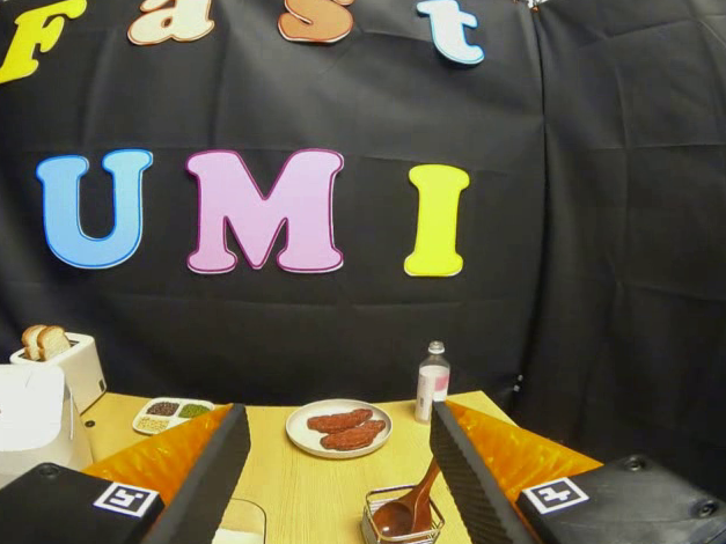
Q1. Does the camera see point (442, 161) from a shorter distance than point (165, 373)?
A1. no

Q2. If you stretched a string from point (347, 208) straight to point (442, 161), how long would it be, in centimeters?
A2. approx. 30.4 centimeters

Q3. Estimate depth: point (424, 325). Use centimeters.
A3. approx. 93.1 centimeters

Q4. What distance is point (599, 108) from the camera at, in centimeters?
A4. approx. 83.2 centimeters

Q5. Estimate the camera's range to point (532, 12). Use centimeters.
A5. approx. 98.6 centimeters

Q6. distance camera point (555, 29)
Use centimeters.
A6. approx. 91.3 centimeters

Q7. If I'm looking through this camera, how far away is point (347, 208), in centimeters?
A7. approx. 85.1 centimeters

